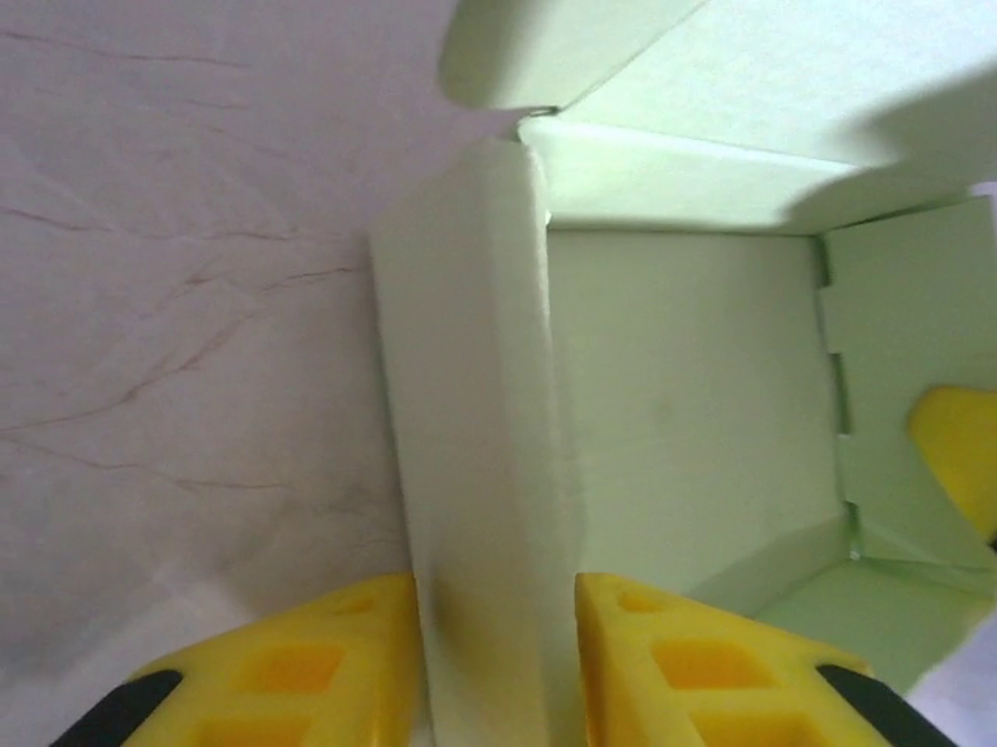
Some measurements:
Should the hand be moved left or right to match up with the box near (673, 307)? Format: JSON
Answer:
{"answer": "right"}
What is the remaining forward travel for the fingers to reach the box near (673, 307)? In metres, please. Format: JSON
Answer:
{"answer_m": 0.067}
